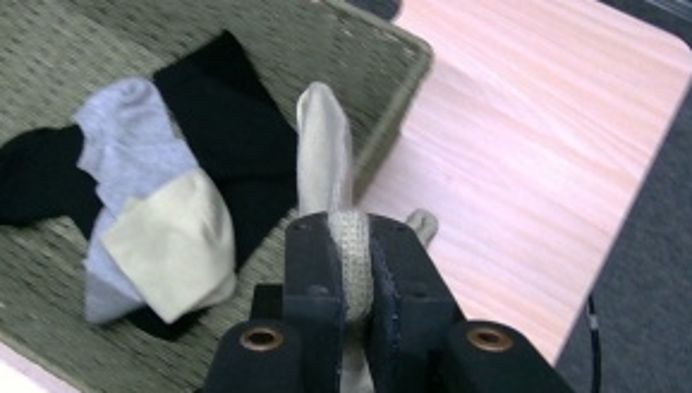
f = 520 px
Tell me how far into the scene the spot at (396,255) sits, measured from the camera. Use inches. About 3.7 in.
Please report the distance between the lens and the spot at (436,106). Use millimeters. Depth: 419 mm.
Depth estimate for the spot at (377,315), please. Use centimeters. 9.1 cm, roughly.
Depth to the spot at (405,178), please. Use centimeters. 40.6 cm.
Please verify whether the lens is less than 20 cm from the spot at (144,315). no
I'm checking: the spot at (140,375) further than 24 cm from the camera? yes
